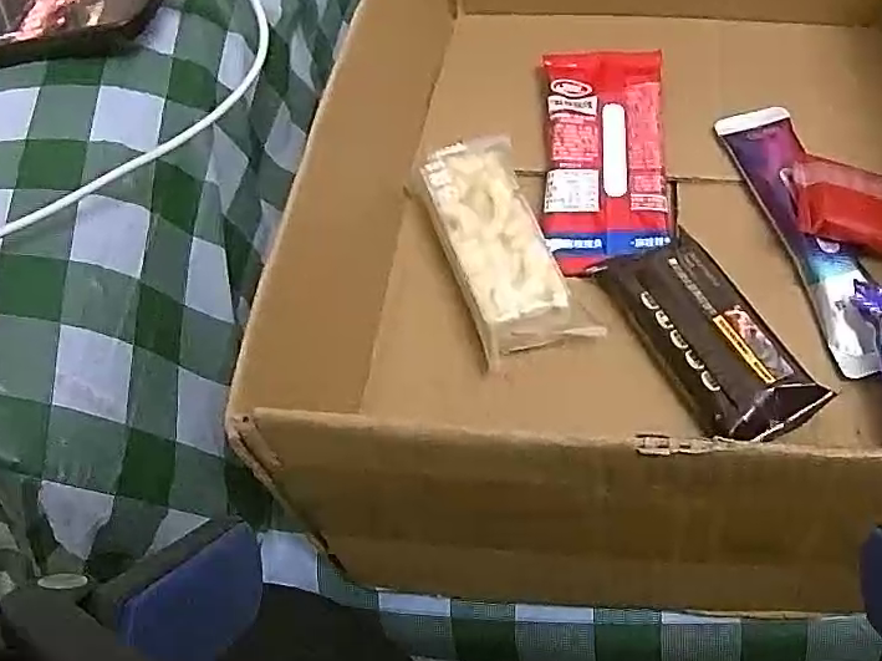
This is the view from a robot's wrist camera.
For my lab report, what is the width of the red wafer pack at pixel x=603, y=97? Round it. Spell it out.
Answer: five centimetres
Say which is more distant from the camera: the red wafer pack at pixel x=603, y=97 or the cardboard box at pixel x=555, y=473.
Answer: the red wafer pack
